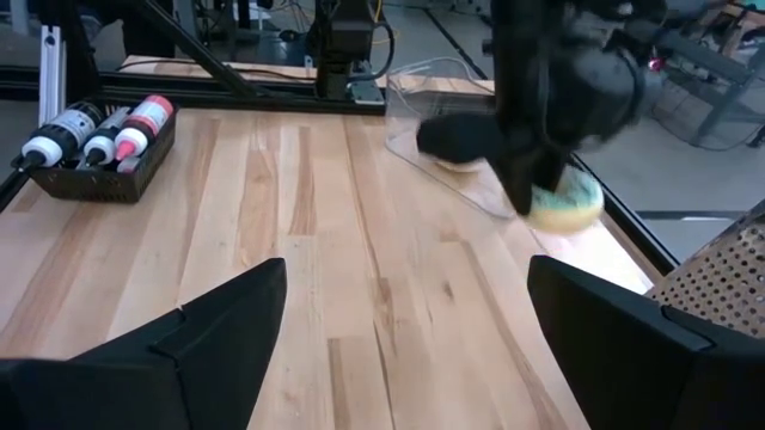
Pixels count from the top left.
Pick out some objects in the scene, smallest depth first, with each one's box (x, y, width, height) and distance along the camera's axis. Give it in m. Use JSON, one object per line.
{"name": "beige perforated basket", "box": [645, 201, 120, 137], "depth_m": 0.288}
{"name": "black plastic tray", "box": [27, 106, 151, 97], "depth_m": 0.402}
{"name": "red marker", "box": [115, 96, 60, 65], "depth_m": 0.425}

